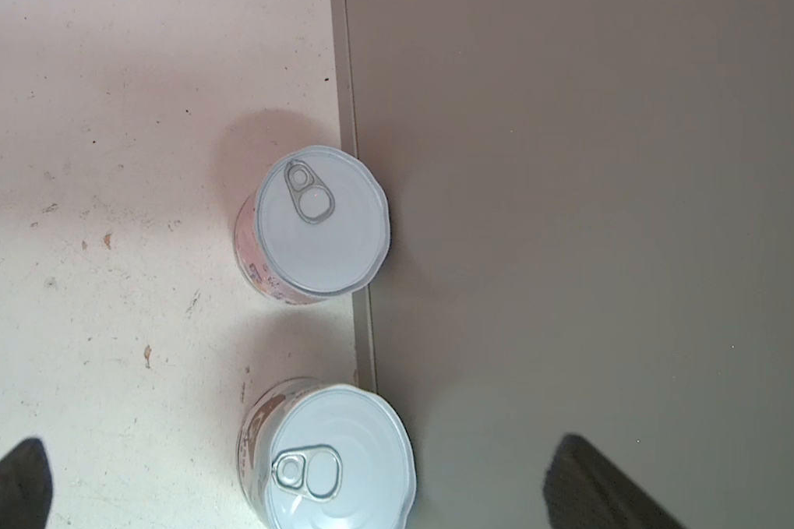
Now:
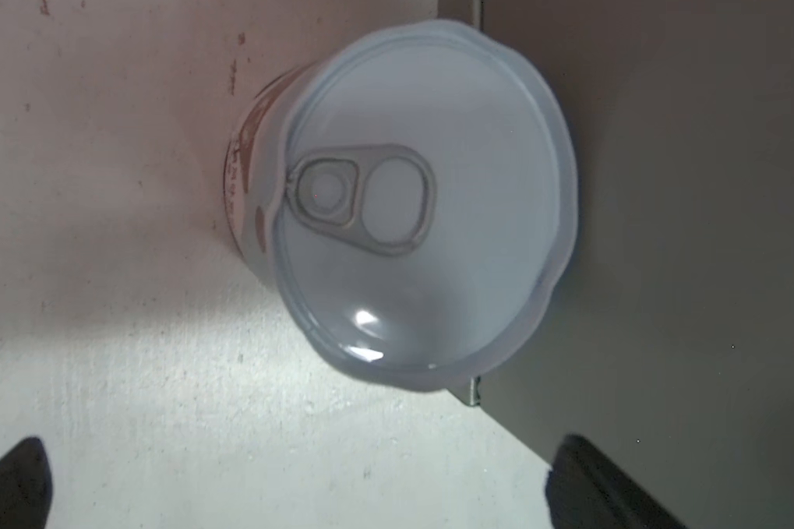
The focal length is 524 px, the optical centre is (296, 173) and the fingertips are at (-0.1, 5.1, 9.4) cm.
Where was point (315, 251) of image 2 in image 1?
[284, 499]
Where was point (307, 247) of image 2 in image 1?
[280, 497]
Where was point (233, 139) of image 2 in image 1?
[243, 431]
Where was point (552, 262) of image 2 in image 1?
[407, 500]
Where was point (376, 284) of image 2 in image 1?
[316, 517]
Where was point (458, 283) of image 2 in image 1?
[359, 514]
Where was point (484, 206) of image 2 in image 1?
[368, 472]
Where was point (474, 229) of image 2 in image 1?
[364, 484]
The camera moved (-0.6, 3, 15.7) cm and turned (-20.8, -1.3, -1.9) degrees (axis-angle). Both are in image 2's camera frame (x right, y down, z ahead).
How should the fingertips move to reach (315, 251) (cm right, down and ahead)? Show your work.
In image 1: (284, 499)
Lens distortion: small, but non-square pixels can throw off triangulation
Estimated depth: about 10.8 cm
Right of the camera = (x - centre x) * depth / focal length = (315 - 296) * 10.8 / 524 = 0.4 cm
Down from the camera = (y - centre y) * depth / focal length = (251 - 173) * 10.8 / 524 = 1.6 cm
Offset = (right, down, depth) - fingertips = (0.4, 1.6, 10.8) - (-0.1, 5.1, 9.4) = (0.5, -3.5, 1.4) cm
Would closing now pinch that exact spot? no
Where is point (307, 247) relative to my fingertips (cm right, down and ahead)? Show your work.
In image 1: (280, 497)
Lens distortion: small, but non-square pixels can throw off triangulation
Estimated depth: about 10.7 cm
Right of the camera = (x - centre x) * depth / focal length = (307 - 296) * 10.7 / 524 = 0.2 cm
Down from the camera = (y - centre y) * depth / focal length = (247 - 173) * 10.7 / 524 = 1.5 cm
Offset = (right, down, depth) - fingertips = (0.2, 1.5, 10.7) - (-0.1, 5.1, 9.4) = (0.3, -3.6, 1.3) cm
Would closing now pinch that exact spot? no
